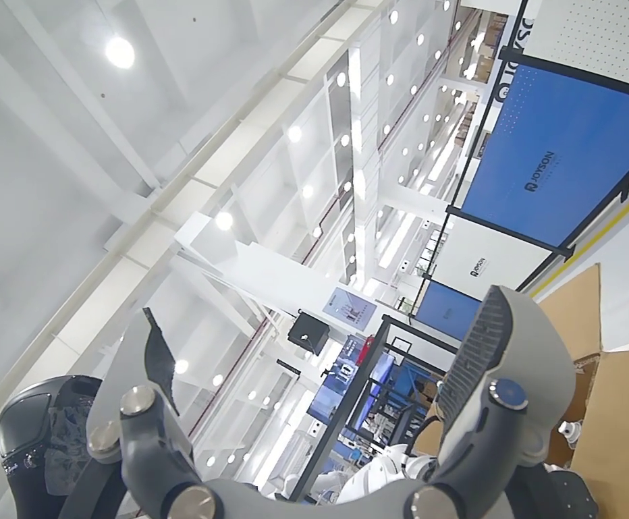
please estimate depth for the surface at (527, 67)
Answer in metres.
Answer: 1.895 m
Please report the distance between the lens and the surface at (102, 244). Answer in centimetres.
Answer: 463.9 cm
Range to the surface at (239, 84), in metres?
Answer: 5.188 m
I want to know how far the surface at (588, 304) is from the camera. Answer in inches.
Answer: 14.9 in
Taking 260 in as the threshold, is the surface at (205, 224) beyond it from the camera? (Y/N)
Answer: N
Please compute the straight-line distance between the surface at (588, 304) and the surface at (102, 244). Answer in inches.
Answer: 212.7 in
